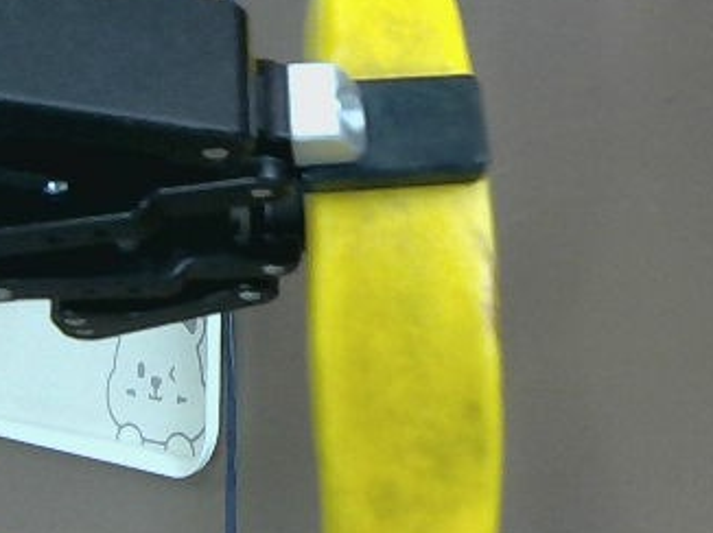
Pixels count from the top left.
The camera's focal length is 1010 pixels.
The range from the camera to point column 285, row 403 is 59 centimetres.
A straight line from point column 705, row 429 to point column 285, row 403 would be 26 centimetres long.
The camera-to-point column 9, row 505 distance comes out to 81 centimetres.
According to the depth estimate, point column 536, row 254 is 47 centimetres from the camera.
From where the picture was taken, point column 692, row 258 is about 41 centimetres away.
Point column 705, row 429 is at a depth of 41 centimetres.
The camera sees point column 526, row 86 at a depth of 47 centimetres.
